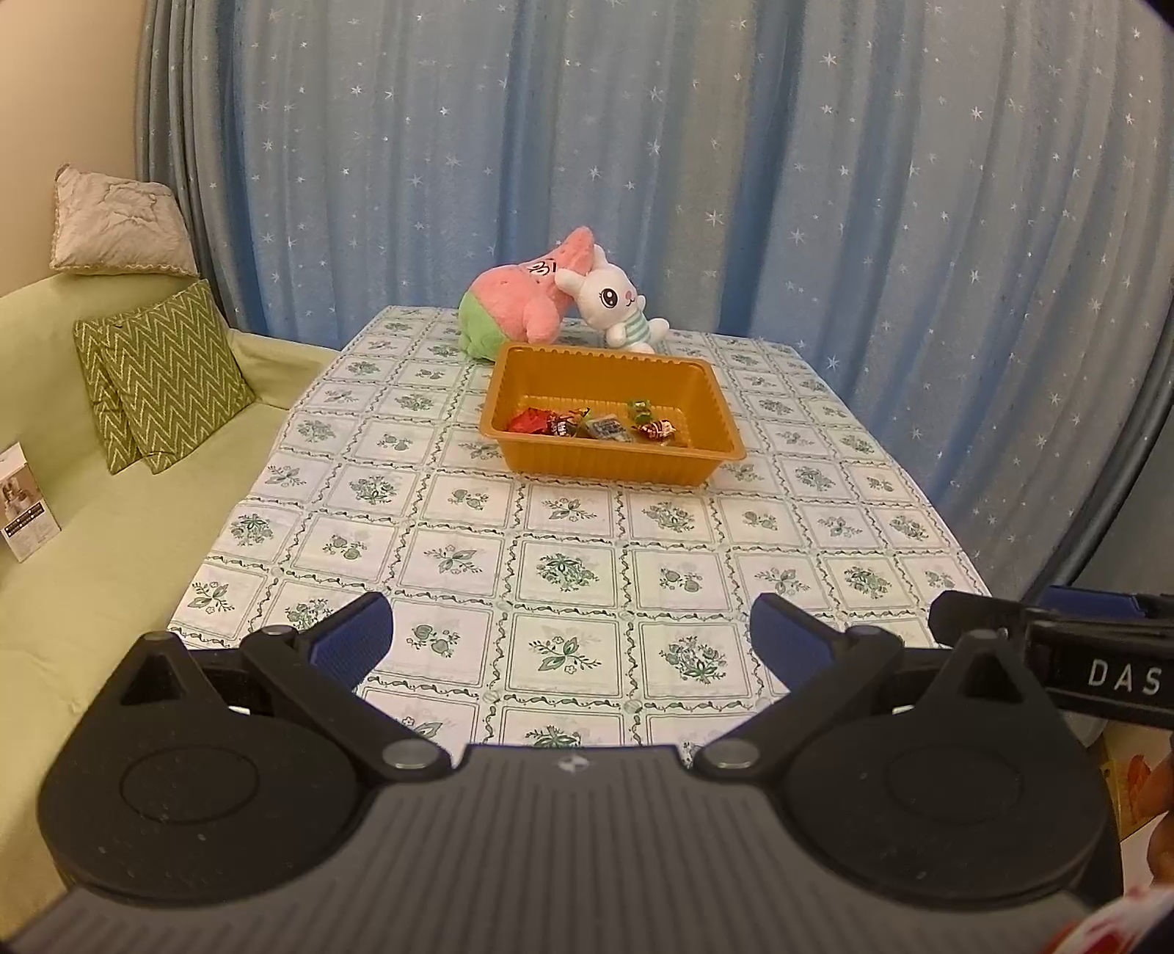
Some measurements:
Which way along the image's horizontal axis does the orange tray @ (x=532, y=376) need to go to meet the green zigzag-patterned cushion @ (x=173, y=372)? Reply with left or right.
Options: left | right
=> left
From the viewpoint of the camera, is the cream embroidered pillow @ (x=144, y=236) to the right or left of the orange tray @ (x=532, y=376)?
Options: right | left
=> left
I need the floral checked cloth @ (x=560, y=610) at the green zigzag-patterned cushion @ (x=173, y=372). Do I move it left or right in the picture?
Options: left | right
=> left
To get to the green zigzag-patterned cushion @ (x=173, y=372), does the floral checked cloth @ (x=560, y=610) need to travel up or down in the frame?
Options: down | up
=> up
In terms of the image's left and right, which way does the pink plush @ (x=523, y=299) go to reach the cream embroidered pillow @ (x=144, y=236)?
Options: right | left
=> left
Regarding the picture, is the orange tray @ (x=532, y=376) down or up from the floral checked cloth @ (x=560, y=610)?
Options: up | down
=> up
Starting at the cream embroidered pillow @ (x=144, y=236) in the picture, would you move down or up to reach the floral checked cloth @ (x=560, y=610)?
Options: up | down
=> down
